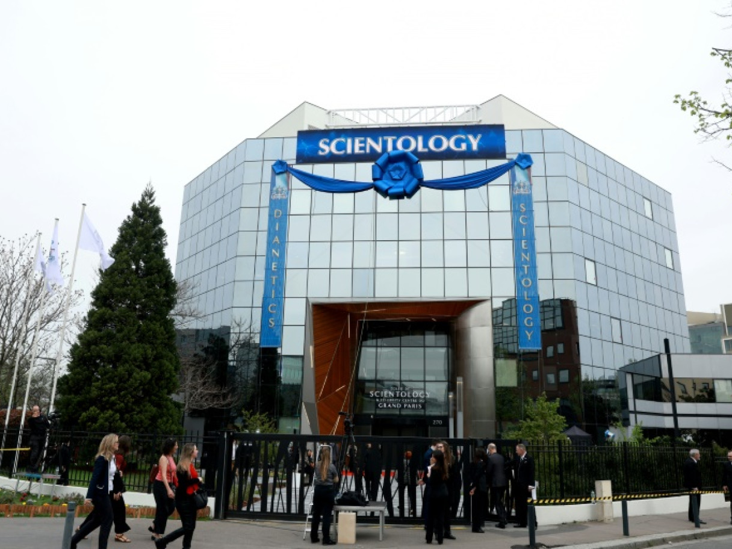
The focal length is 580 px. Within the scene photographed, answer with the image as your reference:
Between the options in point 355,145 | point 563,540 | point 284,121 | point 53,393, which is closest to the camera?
point 563,540

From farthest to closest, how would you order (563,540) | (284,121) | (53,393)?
(284,121) > (53,393) > (563,540)

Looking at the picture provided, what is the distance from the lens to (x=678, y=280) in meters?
42.9

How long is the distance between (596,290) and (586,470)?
21494 millimetres

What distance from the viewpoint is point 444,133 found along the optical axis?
2379 cm

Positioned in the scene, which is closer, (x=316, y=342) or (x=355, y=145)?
(x=355, y=145)

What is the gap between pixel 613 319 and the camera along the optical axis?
3561 cm

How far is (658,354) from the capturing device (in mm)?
38639

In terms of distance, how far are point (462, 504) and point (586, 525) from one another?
2992 millimetres

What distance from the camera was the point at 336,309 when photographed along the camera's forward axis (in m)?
34.0

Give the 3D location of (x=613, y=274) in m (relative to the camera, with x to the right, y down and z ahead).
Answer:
(15.45, -0.02, 36.65)

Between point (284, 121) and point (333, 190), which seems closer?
point (333, 190)

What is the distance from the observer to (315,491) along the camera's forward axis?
10.5 m

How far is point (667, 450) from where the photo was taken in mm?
17750

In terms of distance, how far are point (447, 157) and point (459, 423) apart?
16.2 meters

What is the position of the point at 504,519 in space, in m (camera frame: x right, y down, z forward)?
(3.10, 5.48, 13.11)

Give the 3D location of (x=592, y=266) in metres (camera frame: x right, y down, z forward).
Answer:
(13.51, -0.45, 35.09)

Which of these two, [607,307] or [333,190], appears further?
[607,307]

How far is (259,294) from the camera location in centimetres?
3482

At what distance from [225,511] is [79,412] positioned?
11078 millimetres

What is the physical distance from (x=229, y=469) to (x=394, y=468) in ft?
12.3

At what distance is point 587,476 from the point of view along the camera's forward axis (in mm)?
15487

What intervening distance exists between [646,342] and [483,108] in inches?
755
